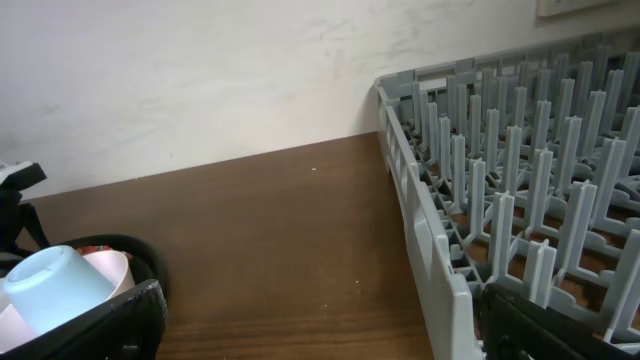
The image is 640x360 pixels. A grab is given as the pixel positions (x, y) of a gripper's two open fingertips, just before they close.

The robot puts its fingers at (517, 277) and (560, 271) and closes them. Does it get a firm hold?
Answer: Yes

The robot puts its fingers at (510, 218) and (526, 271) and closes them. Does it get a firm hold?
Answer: No

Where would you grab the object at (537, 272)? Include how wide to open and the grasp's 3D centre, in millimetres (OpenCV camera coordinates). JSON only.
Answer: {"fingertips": [[514, 287], [565, 267]], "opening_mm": 38, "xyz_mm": [146, 65, 210]}

